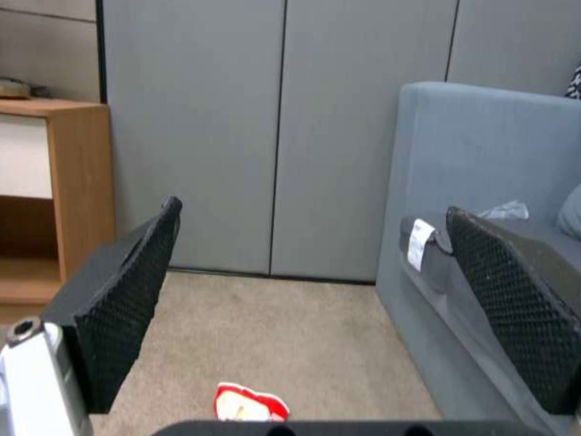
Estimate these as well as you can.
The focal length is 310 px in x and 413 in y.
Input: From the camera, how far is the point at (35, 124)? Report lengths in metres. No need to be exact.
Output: The depth is 0.71 metres.
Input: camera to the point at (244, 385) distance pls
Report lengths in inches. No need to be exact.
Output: 28 inches or so.
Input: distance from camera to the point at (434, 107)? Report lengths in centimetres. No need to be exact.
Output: The depth is 89 centimetres.
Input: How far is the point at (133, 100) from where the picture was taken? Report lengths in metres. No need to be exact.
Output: About 1.01 metres from the camera.
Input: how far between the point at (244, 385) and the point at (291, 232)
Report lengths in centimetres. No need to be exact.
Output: It comes to 51 centimetres.
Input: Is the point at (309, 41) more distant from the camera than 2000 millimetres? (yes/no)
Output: No
